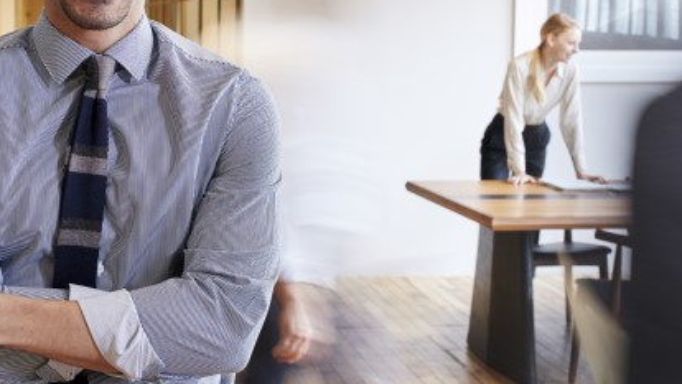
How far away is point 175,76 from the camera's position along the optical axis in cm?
156

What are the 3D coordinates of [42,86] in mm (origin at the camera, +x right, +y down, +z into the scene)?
(-420, -148, 1530)

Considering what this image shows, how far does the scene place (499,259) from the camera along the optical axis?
5111 millimetres

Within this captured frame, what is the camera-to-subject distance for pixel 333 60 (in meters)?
3.04

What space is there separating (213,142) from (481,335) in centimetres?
391

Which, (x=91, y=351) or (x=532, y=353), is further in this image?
(x=532, y=353)

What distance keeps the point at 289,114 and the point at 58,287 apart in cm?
156

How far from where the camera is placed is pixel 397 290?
6839 millimetres

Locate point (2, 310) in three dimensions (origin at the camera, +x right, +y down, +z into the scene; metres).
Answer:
(-0.44, 0.16, 1.43)

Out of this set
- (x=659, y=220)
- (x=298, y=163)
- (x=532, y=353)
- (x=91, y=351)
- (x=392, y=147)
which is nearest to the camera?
(x=659, y=220)

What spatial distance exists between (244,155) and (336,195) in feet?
4.72

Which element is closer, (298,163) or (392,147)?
(298,163)

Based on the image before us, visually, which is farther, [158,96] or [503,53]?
[503,53]

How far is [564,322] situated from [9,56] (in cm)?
495

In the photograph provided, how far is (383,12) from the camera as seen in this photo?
6.99 m

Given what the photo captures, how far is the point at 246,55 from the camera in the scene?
327 cm

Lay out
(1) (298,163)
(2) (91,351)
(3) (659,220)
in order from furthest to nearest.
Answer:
(1) (298,163) → (2) (91,351) → (3) (659,220)

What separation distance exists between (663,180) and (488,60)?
6193mm

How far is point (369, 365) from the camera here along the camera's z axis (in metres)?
5.26

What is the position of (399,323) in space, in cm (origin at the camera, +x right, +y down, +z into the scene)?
(31, 71, 601)

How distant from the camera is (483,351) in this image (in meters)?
5.29

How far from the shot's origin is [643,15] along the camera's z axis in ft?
23.7

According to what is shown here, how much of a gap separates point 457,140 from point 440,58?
547 millimetres
